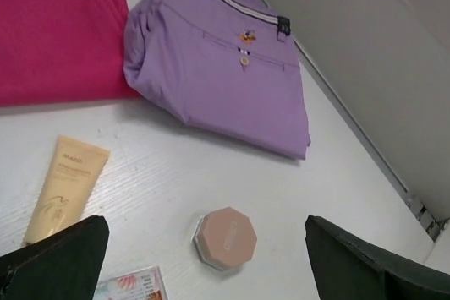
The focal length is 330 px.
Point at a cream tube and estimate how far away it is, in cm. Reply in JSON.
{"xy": [78, 162], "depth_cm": 33.1}
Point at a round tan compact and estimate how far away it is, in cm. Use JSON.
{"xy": [225, 238], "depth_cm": 35.2}
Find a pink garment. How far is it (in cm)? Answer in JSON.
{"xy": [29, 41], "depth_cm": 33.7}
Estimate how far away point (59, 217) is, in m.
0.291
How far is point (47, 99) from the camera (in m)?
0.341
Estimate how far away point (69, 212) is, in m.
0.298
